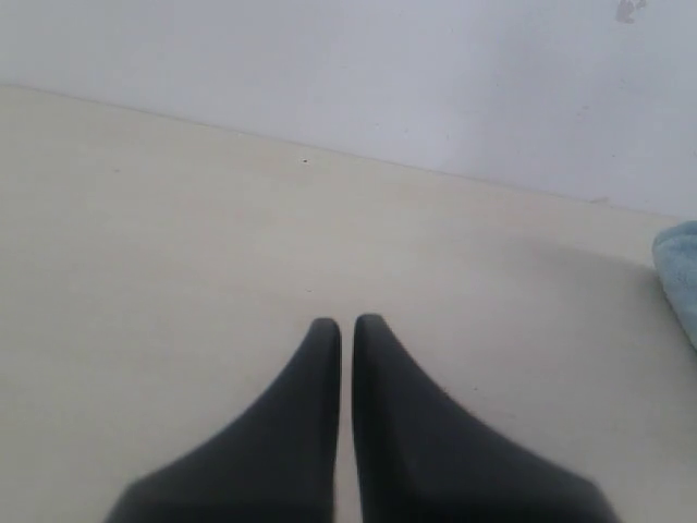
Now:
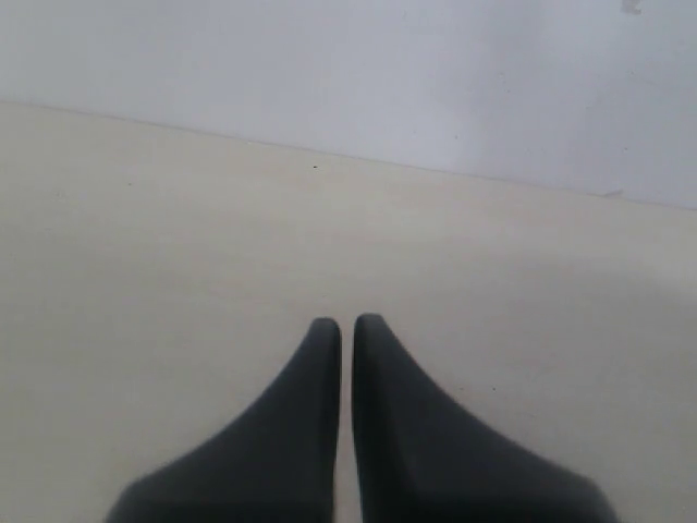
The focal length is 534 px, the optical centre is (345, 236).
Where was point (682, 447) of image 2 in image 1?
[664, 453]
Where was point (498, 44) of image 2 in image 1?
[494, 46]
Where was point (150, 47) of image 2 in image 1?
[144, 33]
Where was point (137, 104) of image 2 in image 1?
[128, 90]
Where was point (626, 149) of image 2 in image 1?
[616, 157]
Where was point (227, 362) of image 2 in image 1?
[215, 356]
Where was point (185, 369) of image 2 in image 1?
[173, 363]
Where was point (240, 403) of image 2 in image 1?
[228, 398]
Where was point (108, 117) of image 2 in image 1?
[97, 102]
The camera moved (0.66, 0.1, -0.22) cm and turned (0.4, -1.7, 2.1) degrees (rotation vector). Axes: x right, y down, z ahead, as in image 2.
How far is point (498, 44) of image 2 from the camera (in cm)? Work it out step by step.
In image 1: (494, 46)
Lens distortion: small
With the camera's turn undone = (494, 46) rotated by (-0.4, 1.7, -2.1) degrees = (504, 43)
Shift in x = 504 - 498 = 6 px, too small to triangulate
Depth: about 60.0 cm
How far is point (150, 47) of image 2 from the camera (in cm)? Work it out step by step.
In image 1: (144, 33)
Lens distortion: small
With the camera's turn undone = (144, 33) rotated by (-0.4, 1.7, -2.1) degrees = (155, 47)
Shift in x = 155 - 150 = 5 px, too small to triangulate
Depth: about 62.9 cm
